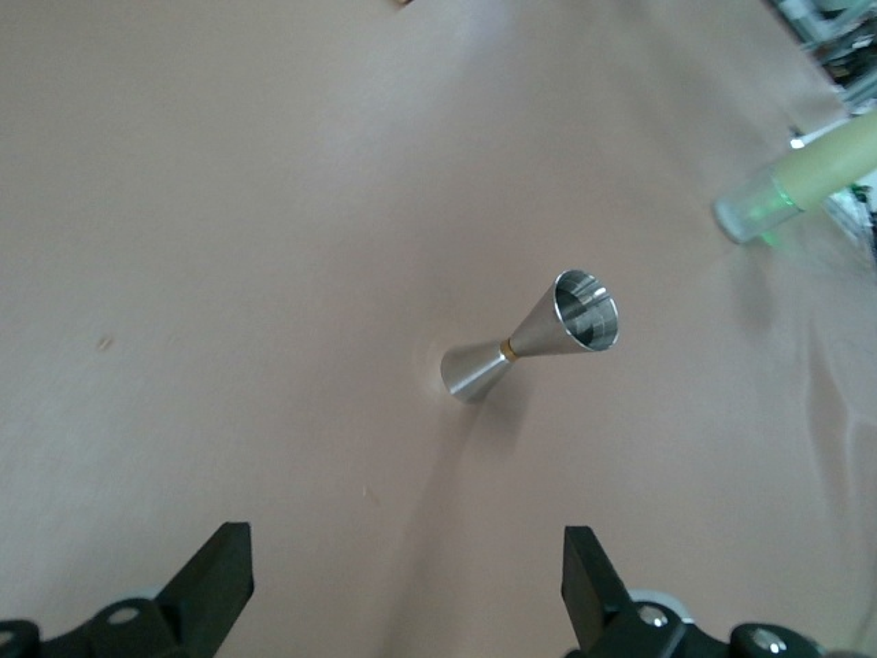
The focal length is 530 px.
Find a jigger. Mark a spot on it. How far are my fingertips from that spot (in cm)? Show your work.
Where the fingertips would meet: at (409, 535), depth ~ 16.4 cm
Jigger: at (526, 350), depth ~ 31.1 cm
Forward = object depth - fingertip depth = 31.1 - 16.4 = 14.7 cm
Right of the fingertips ~ 5.9 cm
Down from the fingertips ~ -5.3 cm
Total distance = sqrt(forward**2 + right**2 + down**2) = sqrt(14.7**2 + 5.9**2 + (-5.3)**2) = 16.7 cm
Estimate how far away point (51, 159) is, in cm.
27.4
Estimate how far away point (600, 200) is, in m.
0.557
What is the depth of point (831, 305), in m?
0.805
